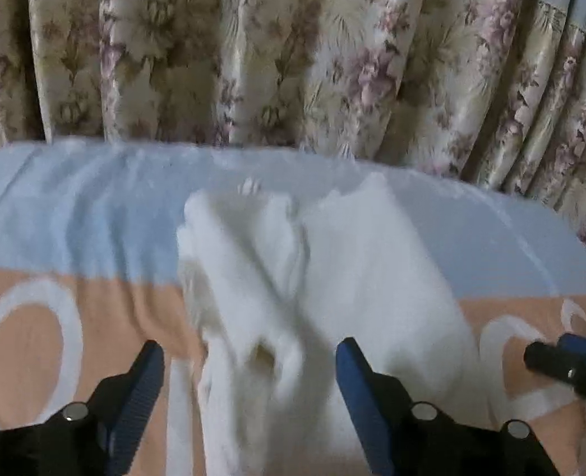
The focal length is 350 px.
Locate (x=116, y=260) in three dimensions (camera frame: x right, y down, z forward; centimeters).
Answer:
(-15.0, 1.9, 26.8)

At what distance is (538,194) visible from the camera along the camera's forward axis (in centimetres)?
71.0

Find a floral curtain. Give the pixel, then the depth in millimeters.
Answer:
(248, 42), 505 millimeters

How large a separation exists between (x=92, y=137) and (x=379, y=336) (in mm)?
674

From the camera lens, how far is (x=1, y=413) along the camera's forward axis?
0.477 ft

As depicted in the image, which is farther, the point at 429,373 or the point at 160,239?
the point at 160,239

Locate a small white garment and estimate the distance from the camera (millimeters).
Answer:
(365,272), 274 millimeters

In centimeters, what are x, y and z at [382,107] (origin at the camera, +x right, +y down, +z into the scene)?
(16.0, -22.5, 55.6)

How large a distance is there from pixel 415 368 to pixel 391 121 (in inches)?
23.25

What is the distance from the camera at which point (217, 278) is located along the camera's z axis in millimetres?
226

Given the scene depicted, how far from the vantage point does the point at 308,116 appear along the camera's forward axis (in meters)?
0.683

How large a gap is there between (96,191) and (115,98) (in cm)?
25.9

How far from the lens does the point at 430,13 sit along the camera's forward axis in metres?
0.525

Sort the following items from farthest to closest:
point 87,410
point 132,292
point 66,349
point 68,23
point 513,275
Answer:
point 68,23 > point 513,275 > point 132,292 > point 66,349 > point 87,410

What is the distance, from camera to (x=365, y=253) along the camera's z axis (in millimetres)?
286

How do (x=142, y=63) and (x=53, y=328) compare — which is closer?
(x=53, y=328)

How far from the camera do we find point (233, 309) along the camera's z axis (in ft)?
0.687

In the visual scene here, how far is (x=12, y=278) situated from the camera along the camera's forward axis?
0.736 feet

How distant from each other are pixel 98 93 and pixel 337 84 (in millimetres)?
473
